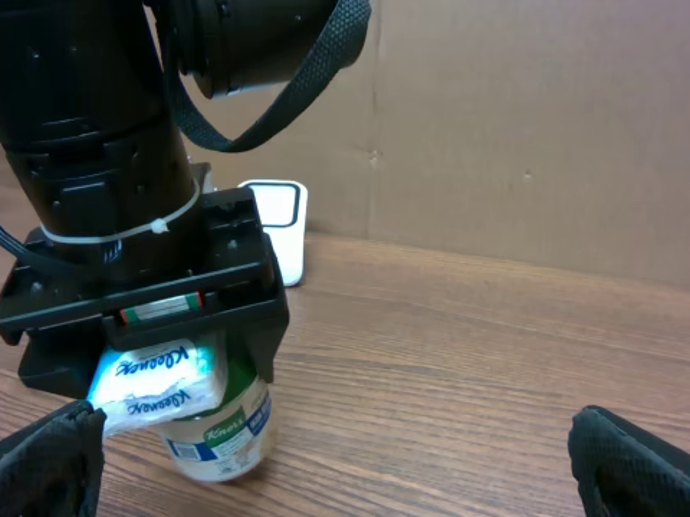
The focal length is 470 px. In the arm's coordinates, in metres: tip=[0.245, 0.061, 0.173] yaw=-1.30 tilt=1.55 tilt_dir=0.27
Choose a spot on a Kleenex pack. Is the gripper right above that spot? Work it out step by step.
Kleenex pack: at (158, 385)
Going straight down, the gripper lands: below the picture
Error right in the picture: about -0.071 m
Error up in the picture: about 0.069 m
Picture right, in the arm's axes = (cos(yaw), sin(yaw)) = (cos(-1.30), sin(-1.30)) = (0.267, -0.964)
Picture up, in the arm's axes = (-sin(yaw), cos(yaw)) = (0.964, 0.267)
Move = error right * picture right + error up * picture up = -0.071 * (0.267, -0.964) + 0.069 * (0.964, 0.267) = (0.048, 0.087) m
Target = tip + move = (0.245, 0.061) + (0.048, 0.087) = (0.293, 0.148) m
Distance to move = sqrt(0.048^2 + 0.087^2) = 0.099 m
Lined up (within 0.02 m)? 0.099 >= 0.02, so no
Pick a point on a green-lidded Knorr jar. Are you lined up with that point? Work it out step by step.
Green-lidded Knorr jar: at (219, 443)
Going straight down, the gripper lands: below the picture
Error right in the picture: about -0.061 m
Error up in the picture: about 0.101 m
Picture right, in the arm's axes = (cos(yaw), sin(yaw)) = (cos(-1.30), sin(-1.30)) = (0.267, -0.964)
Picture up, in the arm's axes = (-sin(yaw), cos(yaw)) = (0.964, 0.267)
Move = error right * picture right + error up * picture up = -0.061 * (0.267, -0.964) + 0.101 * (0.964, 0.267) = (0.081, 0.086) m
Target = tip + move = (0.245, 0.061) + (0.081, 0.086) = (0.326, 0.147) m
Distance to move = sqrt(0.081^2 + 0.086^2) = 0.118 m
Lined up (within 0.02 m)? 0.118 >= 0.02, so no
